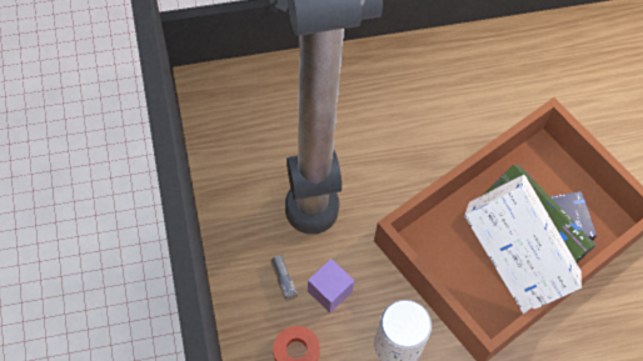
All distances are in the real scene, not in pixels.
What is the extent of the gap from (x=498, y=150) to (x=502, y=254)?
22.2 centimetres

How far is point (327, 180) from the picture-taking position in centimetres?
140.3

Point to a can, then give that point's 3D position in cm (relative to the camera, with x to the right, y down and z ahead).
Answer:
(402, 334), at (11.5, 21.8, 134.5)

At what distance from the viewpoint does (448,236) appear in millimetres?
1532

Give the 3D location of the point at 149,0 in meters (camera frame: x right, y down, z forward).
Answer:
(-0.181, -0.189, 1.003)

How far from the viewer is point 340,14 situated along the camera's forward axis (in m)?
1.04

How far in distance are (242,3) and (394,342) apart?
615 millimetres

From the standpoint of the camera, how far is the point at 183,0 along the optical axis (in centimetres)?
250.4

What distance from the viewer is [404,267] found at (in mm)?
1475

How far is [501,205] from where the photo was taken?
54.01 inches

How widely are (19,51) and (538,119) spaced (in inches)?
56.12

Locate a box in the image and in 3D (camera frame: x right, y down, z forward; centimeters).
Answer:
(523, 244), at (29.5, 9.3, 138.0)

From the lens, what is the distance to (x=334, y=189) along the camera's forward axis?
1416 mm

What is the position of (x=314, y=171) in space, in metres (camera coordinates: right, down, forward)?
(-0.010, -0.013, 1.370)

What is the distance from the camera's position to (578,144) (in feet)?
5.14
